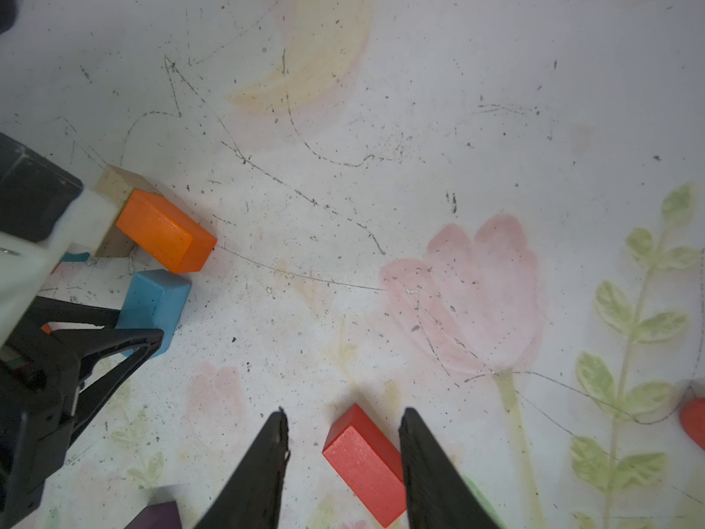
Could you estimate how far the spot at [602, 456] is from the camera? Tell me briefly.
Close to 199 mm.

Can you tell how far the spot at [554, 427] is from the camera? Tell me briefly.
Maybe 203 mm.

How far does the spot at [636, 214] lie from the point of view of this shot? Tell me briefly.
Looks like 195 mm.

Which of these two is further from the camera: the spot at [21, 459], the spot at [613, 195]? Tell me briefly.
The farther one is the spot at [613, 195].

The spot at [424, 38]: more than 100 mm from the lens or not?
Yes.

